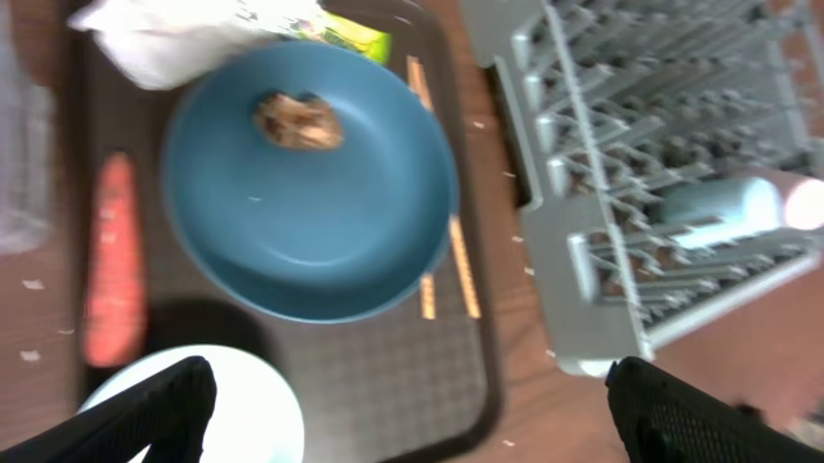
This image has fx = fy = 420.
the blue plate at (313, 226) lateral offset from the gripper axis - 79 mm left
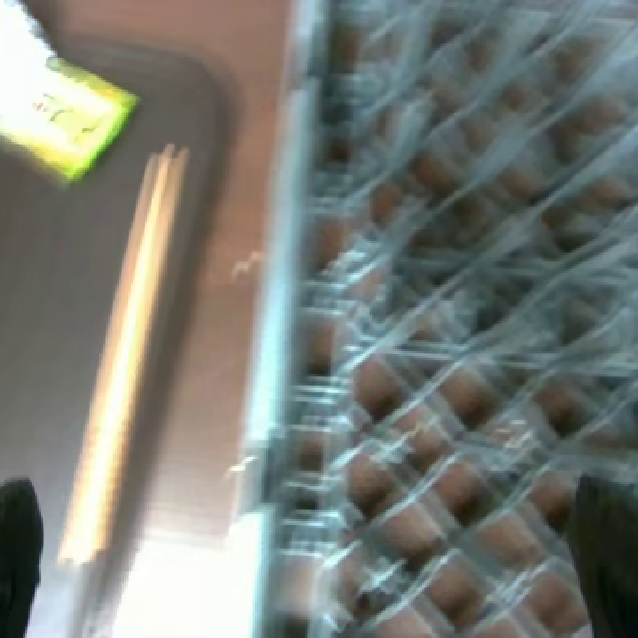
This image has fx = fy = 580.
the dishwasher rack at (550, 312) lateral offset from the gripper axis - 139 mm right
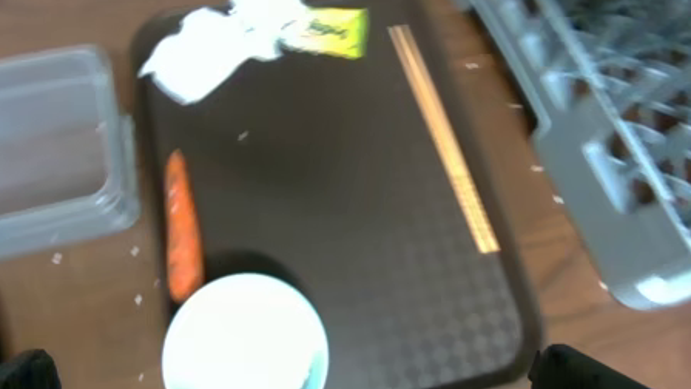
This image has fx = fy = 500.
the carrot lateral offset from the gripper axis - 89 mm left
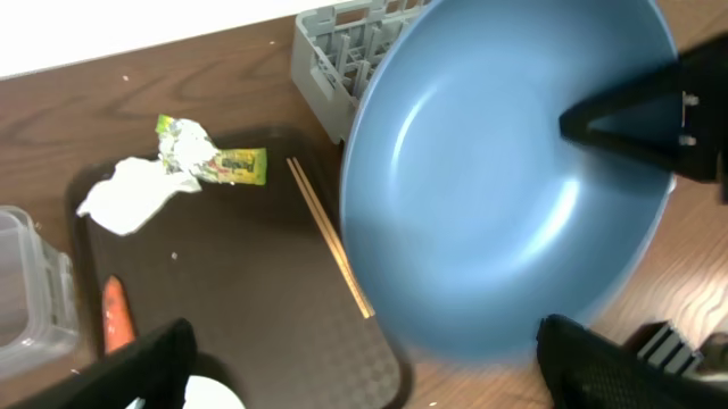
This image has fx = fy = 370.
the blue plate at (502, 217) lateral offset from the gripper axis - 88 mm right
